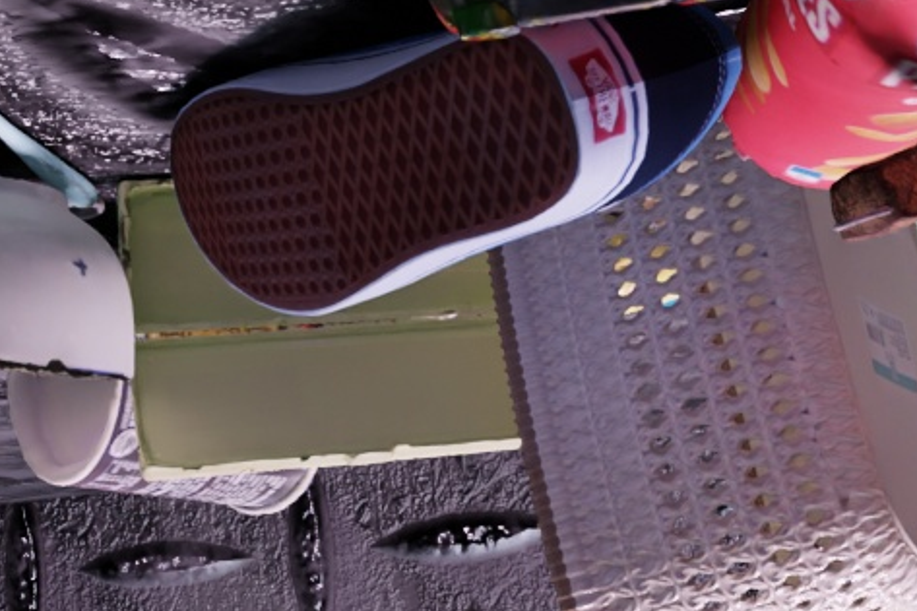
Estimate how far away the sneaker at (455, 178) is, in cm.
58.4
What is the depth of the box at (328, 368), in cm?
76.1
